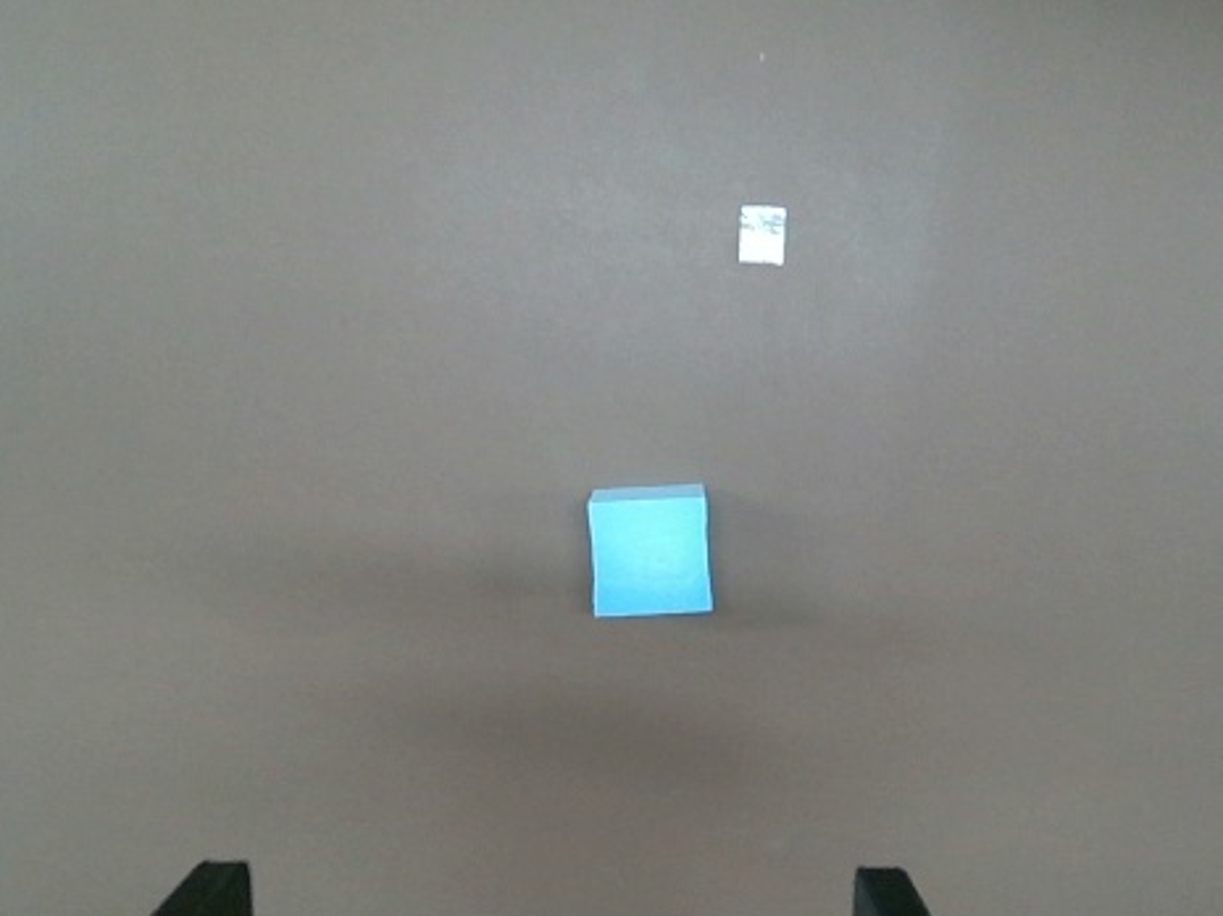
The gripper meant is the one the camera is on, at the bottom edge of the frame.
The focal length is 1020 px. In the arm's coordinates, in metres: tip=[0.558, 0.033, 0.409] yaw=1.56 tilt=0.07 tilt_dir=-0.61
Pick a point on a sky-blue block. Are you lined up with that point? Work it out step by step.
Sky-blue block: pixel (650, 561)
Spot straight below the gripper: (629, 517)
Offset right in the image ≈ 0.011 m
Offset up in the image ≈ -0.023 m
Image right, in the arm's axes = (cos(yaw), sin(yaw)) = (cos(1.56), sin(1.56)) = (0.011, 1.000)
Image up, in the arm's axes = (-sin(yaw), cos(yaw)) = (-1.000, 0.011)
Move = offset right · image right + offset up · image up = 0.011 · (0.011, 1.000) + (-0.023) · (-1.000, 0.011) = (0.023, 0.011) m
New position = tip + move = (0.558, 0.033) + (0.023, 0.011) = (0.581, 0.044) m
Length of the move = √(0.023² + 0.011²) = 0.025 m
Lined up (within 0.02 m)? 0.025 ≥ 0.02, so no
